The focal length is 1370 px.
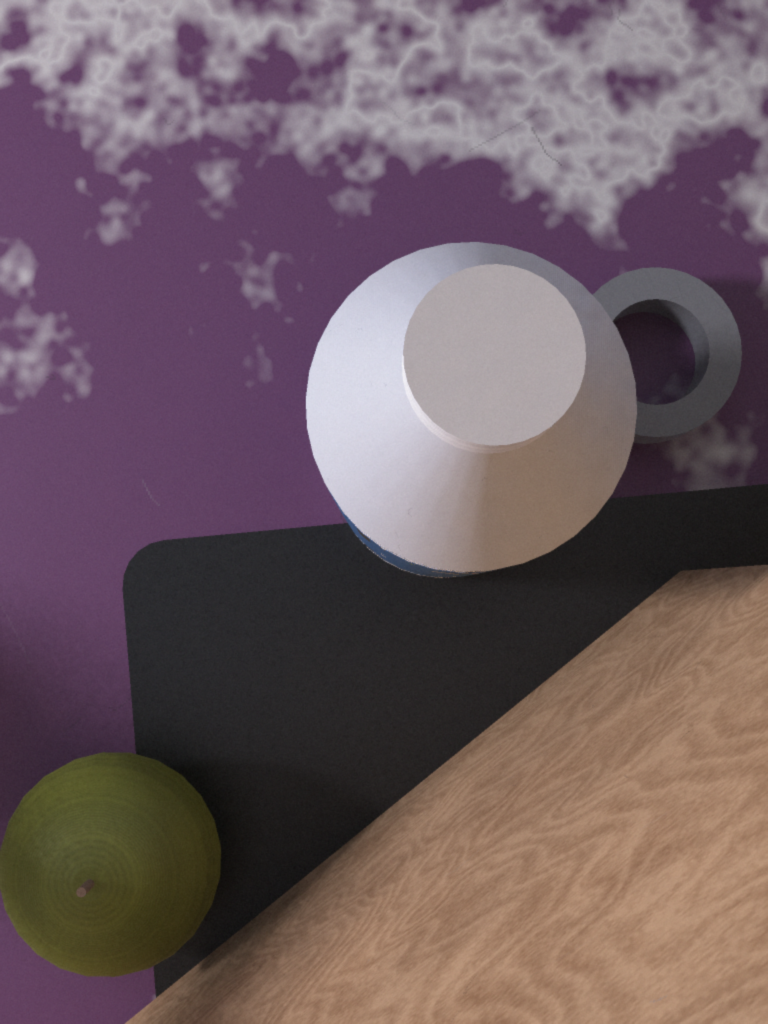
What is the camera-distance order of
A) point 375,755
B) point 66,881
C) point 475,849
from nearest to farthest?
point 475,849
point 66,881
point 375,755

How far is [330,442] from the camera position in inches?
10.91

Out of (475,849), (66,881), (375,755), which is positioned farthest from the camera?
(375,755)

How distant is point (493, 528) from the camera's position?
26.9cm

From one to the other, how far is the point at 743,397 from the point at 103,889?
0.240 meters

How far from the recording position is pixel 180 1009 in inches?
14.39

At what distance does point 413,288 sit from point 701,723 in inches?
3.88

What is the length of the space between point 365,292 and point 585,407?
54mm

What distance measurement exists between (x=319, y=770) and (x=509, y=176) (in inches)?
7.68

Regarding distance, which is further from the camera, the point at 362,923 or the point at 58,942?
the point at 58,942

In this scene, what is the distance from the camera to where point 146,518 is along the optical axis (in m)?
0.426

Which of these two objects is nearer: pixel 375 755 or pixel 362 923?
pixel 362 923

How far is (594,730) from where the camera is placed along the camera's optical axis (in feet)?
0.984

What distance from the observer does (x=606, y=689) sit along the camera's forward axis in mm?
334

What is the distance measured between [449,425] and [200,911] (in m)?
0.209

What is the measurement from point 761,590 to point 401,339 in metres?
0.108

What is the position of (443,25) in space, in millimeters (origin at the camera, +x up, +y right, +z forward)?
(155, 19, 435)

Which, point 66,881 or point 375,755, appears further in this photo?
point 375,755

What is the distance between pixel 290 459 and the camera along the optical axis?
1.402 ft

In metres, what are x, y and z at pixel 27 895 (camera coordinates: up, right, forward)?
(-0.103, -0.096, 0.367)

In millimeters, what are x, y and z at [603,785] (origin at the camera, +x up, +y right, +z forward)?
(-50, 40, 249)

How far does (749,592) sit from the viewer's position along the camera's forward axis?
31.3 centimetres

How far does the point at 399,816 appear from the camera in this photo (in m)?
0.391
